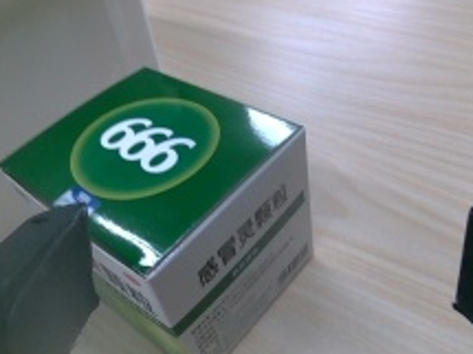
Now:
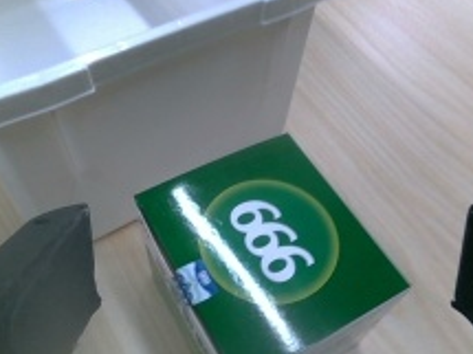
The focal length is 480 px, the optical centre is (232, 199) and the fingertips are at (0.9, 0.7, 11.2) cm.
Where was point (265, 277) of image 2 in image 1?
[147, 173]
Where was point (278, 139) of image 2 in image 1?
[135, 73]
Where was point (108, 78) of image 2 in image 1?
out of view
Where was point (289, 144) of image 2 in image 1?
[147, 72]
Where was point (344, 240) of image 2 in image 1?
[222, 118]
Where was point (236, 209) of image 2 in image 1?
[105, 134]
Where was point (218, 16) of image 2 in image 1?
out of view
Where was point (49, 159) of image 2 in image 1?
out of view
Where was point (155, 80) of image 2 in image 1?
out of view
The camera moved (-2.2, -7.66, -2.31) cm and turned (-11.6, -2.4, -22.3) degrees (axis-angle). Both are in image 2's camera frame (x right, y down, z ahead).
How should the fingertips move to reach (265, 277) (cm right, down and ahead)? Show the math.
Same point in image 1: (147, 173)
Lens distortion: small
Corrected for the turn = (147, 173) rotated by (11.6, 2.4, 22.3) degrees = (200, 48)
Parallax in y = 48 - 277 = -229 px
Pixels from centre = 48 - 199 = -151 px
Depth = (focal length · move down - pixels from centre · move ahead) / parallax = (480 · (-7.66) - (-151) · (-2.31)) / (-229) = (-3676.8 - 348.81) / (-229) = -4025.61 / (-229) = 17.6 cm
Right of the camera = (x - centre x) · depth / focal length = (265 - 232) · 17.6 / 480 = 1.2 cm
Down from the camera = (y - centre y) · depth / focal length = (277 - 199) · 17.6 / 480 = 2.9 cm
Offset = (right, down, depth) - fingertips = (1.2, 2.9, 17.6) - (0.9, 0.7, 11.2) = (0.3, 2.2, 6.4) cm
Would closing now pinch that exact spot? no
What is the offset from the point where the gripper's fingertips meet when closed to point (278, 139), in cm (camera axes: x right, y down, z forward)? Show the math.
Same point in image 1: (135, 73)
Lens distortion: small
Corrected for the turn = (135, 73) rotated by (11.6, 2.4, 22.3) degrees = (227, -62)
Parallax in y = -62 - 139 = -201 px
Pixels from centre = -62 - 199 = -261 px
Depth = (focal length · move down - pixels from centre · move ahead) / parallax = (480 · (-7.66) - (-261) · (-2.31)) / (-201) = (-3676.8 - 602.91) / (-201) = -4279.71 / (-201) = 21.3 cm
Right of the camera = (x - centre x) · depth / focal length = (278 - 232) · 21.3 / 480 = 2.0 cm
Down from the camera = (y - centre y) · depth / focal length = (139 - 199) · 21.3 / 480 = -2.7 cm
Offset = (right, down, depth) - fingertips = (2.0, -2.7, 21.3) - (0.9, 0.7, 11.2) = (1.1, -3.4, 10.1) cm
Would closing now pinch that exact spot? no
